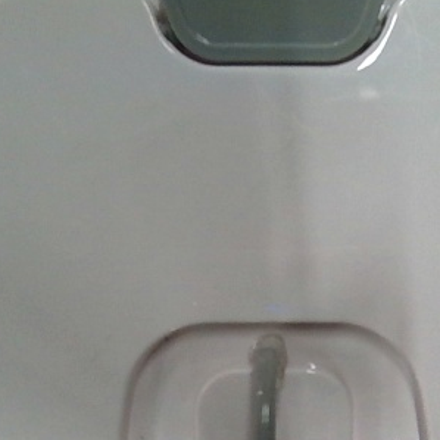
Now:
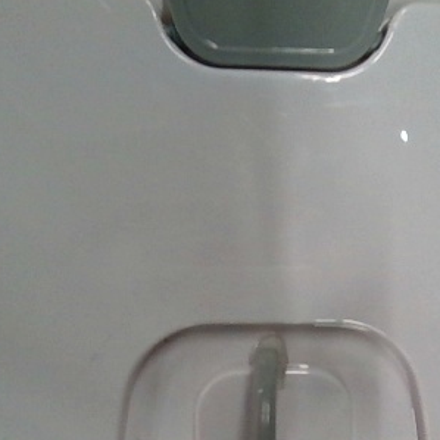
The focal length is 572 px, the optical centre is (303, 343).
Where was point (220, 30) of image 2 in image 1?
moved
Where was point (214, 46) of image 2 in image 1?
moved
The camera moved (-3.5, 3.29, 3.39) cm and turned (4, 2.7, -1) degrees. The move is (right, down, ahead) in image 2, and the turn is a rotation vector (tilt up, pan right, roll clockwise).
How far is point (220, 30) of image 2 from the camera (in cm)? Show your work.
Same point in image 1: it moved, so can't triangulate
Depth ≈ 16.0 cm
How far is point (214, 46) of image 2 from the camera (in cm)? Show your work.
Same point in image 1: it moved, so can't triangulate
Depth ≈ 16.1 cm
